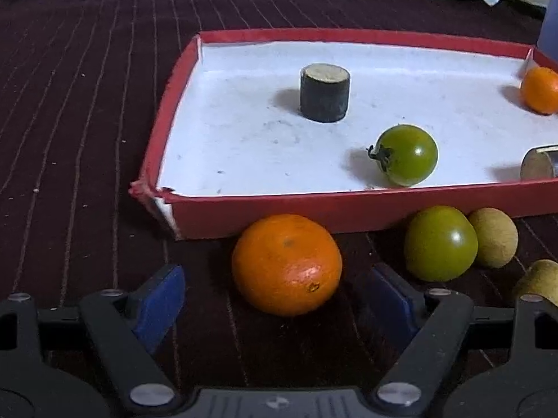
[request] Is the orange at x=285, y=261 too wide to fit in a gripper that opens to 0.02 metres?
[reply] yes
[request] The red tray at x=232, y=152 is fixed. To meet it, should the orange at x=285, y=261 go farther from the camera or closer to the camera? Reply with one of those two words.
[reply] farther
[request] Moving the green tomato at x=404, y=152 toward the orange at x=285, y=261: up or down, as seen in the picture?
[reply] down
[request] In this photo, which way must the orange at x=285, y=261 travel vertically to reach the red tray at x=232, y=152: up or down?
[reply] up
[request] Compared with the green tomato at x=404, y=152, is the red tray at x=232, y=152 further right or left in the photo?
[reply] left
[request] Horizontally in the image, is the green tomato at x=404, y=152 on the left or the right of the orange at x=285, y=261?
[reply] right
